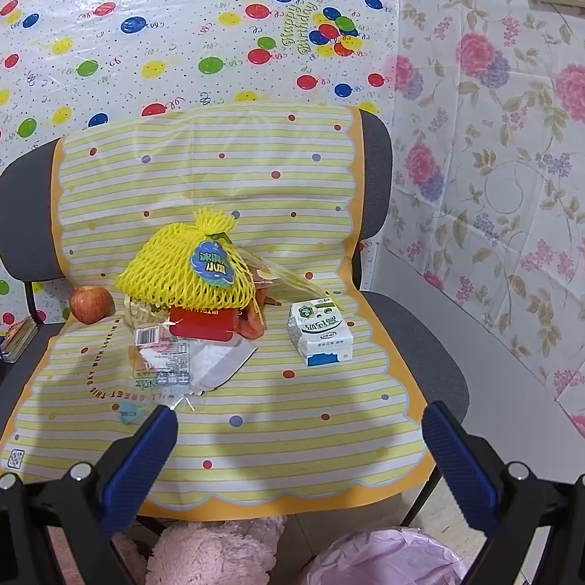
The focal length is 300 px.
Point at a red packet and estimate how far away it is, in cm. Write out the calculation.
Pixel: (201, 325)
Endpoints: (174, 324), (236, 326)
Apparent size = sqrt((236 - 174)**2 + (326 - 324)**2) = 62 px
Actual size ~ 7.5 cm
Depth = focal length * actual size / apparent size = 300 * 7.5 / 62 = 36.3 cm
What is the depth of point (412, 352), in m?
0.414
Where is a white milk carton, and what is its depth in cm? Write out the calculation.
Pixel: (321, 332)
Endpoints: (290, 337), (348, 327)
Apparent size = sqrt((348 - 290)**2 + (337 - 327)**2) = 59 px
Actual size ~ 7.9 cm
Depth = focal length * actual size / apparent size = 300 * 7.9 / 59 = 40.2 cm
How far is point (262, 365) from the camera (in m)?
0.398
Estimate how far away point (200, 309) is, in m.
0.354
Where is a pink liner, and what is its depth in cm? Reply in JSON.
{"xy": [385, 578], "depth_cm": 36.9}
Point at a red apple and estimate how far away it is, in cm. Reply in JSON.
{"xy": [91, 304], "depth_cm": 45.0}
